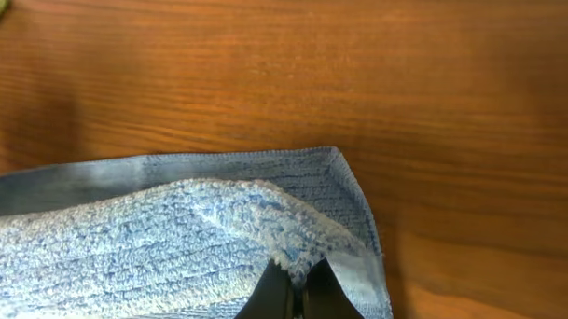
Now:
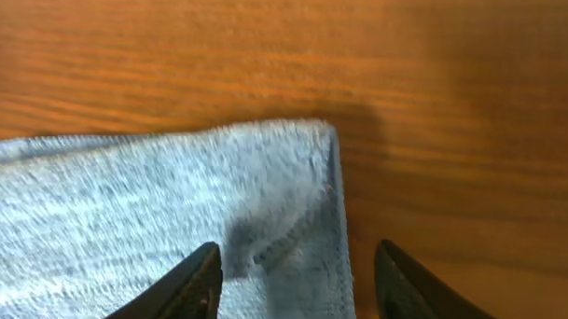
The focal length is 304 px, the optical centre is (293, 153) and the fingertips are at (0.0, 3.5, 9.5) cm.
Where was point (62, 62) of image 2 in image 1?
[167, 99]
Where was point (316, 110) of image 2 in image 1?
[357, 134]
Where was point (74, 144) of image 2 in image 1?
[180, 159]
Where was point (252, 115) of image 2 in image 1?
[309, 138]
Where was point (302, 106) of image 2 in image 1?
[346, 132]
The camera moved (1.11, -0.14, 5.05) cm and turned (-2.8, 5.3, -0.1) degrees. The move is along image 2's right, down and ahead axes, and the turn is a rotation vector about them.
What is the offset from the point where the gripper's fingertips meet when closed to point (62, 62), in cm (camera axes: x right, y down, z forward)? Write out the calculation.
Same point in image 1: (167, 99)
Lens distortion: small
Without the rotation = (167, 99) rotated by (2.8, -5.3, 0.1) degrees = (131, 80)
Disparity in x = 131 - 62 = 69 px
Pixels from centre = 131 - 293 = -162 px
Depth = (focal length * move right - pixels from centre * move ahead) / disparity = (304 * 1.11 - (-162) * 5.05) / 69 = (337.44 - (-818.1)) / 69 = 1155.54 / 69 = 16.7 cm
Right of the camera ≈ -12.9 cm
Down from the camera ≈ -5.1 cm
From the fingertips = (right, down, depth) - fingertips = (-12.9, -5.1, 16.7) - (0.0, 3.5, 9.5) = (-12.9, -8.6, 7.2) cm
Between the fingers? no
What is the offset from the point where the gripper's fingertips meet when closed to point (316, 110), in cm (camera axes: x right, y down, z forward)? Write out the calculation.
Same point in image 1: (357, 134)
Lens distortion: small
Without the rotation = (357, 134) rotated by (2.8, -5.3, 0.1) degrees = (328, 120)
Disparity in x = 328 - 316 = 12 px
Pixels from centre = 328 - 293 = 35 px
Depth = (focal length * move right - pixels from centre * move ahead) / disparity = (304 * 1.11 - 35 * 5.05) / 12 = (337.44 - 176.75) / 12 = 160.69 / 12 = 13.4 cm
Right of the camera = (x - centre x) * depth / focal length = (316 - 293) * 13.4 / 304 = 1.0 cm
Down from the camera = (y - centre y) * depth / focal length = (110 - 153) * 13.4 / 304 = -1.9 cm
From the fingertips = (right, down, depth) - fingertips = (1.0, -1.9, 13.4) - (0.0, 3.5, 9.5) = (1.0, -5.4, 3.9) cm
Between the fingers? no
